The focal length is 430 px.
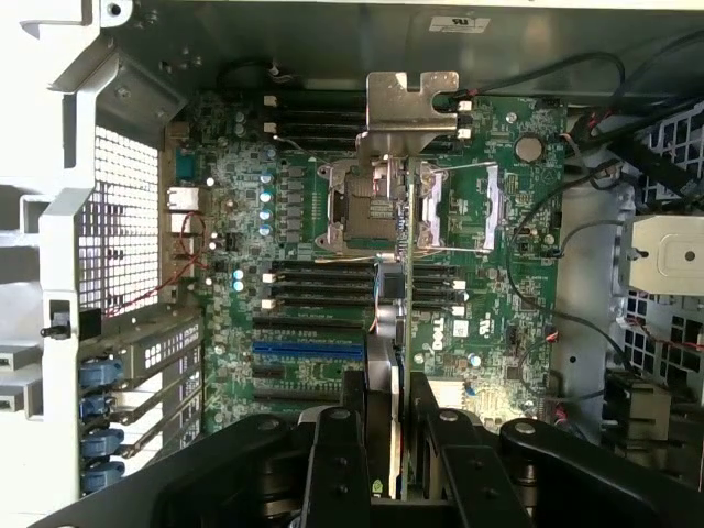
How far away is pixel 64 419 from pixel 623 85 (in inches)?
14.64

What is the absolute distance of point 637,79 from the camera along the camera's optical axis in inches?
11.29

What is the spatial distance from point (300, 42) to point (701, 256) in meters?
0.28

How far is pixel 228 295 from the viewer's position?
0.35m

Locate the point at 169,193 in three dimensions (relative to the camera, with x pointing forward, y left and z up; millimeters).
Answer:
(321, 135, 57)

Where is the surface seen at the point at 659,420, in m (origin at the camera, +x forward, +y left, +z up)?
(0.275, -0.198, -0.097)

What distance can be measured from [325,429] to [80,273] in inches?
7.47

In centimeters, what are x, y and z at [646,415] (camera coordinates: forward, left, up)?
(27.5, -19.0, -9.4)

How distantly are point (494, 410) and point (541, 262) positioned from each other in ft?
0.41

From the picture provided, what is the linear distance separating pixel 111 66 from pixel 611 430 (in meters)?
0.38

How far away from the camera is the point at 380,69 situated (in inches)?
11.88

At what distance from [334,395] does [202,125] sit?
0.797 feet

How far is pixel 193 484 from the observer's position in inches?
3.17

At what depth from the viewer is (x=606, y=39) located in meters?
0.24

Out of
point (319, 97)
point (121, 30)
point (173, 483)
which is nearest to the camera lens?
point (173, 483)

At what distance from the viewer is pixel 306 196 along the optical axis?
1.133 feet

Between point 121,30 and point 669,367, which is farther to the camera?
point 669,367

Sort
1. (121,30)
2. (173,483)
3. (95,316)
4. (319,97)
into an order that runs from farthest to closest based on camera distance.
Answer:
(319,97)
(95,316)
(121,30)
(173,483)

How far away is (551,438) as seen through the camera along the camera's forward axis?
0.10 meters

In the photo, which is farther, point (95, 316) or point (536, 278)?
point (536, 278)

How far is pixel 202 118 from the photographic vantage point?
0.35 m

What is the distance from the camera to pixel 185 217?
29.4 centimetres
